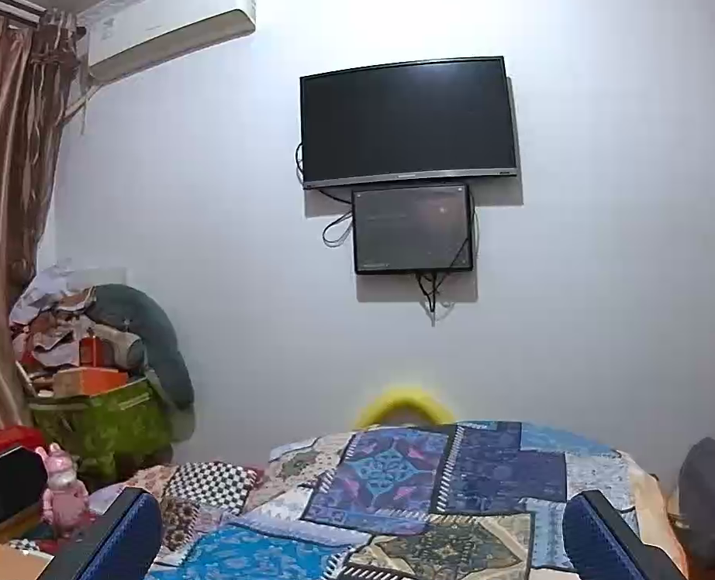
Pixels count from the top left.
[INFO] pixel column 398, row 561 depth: 0.55 meters.
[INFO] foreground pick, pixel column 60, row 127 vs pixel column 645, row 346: Pixel column 645, row 346.
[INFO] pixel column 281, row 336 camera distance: 1.77 meters.
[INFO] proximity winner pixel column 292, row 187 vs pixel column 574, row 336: Pixel column 574, row 336.
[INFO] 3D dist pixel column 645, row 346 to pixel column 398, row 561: 1.32 meters.
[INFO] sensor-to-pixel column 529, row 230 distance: 1.54 meters.
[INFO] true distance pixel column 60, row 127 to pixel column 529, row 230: 2.23 meters.
